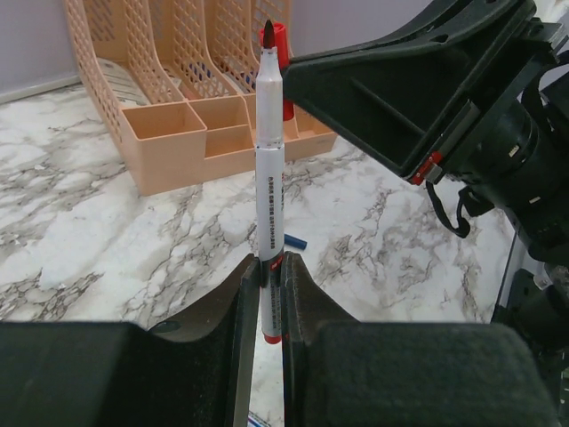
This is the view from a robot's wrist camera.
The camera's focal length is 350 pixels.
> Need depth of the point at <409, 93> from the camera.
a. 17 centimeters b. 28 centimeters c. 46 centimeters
a
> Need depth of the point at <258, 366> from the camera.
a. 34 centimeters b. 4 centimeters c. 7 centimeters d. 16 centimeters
a
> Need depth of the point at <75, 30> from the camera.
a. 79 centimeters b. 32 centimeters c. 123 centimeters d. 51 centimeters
d
